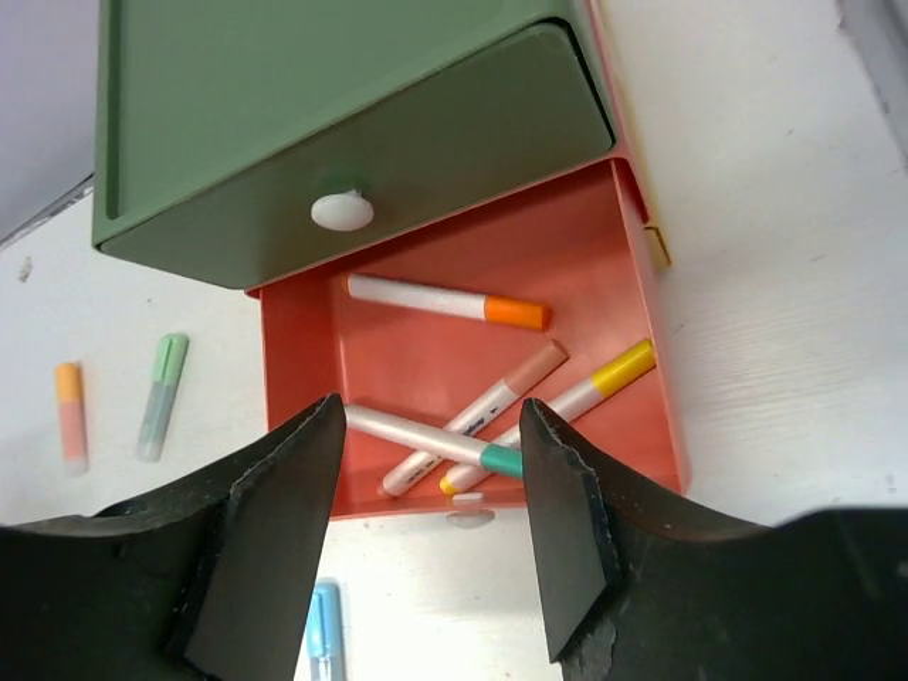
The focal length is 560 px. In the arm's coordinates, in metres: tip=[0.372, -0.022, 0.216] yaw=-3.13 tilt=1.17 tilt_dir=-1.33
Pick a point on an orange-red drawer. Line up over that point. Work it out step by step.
Orange-red drawer: at (562, 241)
Going straight down, the gripper lands at: (608, 446)
Gap right in the image ≈ 0.003 m
Gap up in the image ≈ 0.094 m
Image right, in the arm's axes = (cos(yaw), sin(yaw)) = (cos(-3.13), sin(-3.13)) = (-1.000, -0.012)
Image up, in the arm's axes = (-sin(yaw), cos(yaw)) = (0.012, -1.000)
Move = gap right × image right + gap up × image up = 0.003 × (-1.000, -0.012) + 0.094 × (0.012, -1.000) = (-0.002, -0.094) m
New position = tip + move = (0.372, -0.022) + (-0.002, -0.094) = (0.370, -0.116) m
Distance to move = √((-0.002)² + (-0.094)²) = 0.094 m
Lined up to begin with (within 0.02 m)? 0.094 ≥ 0.02, so no
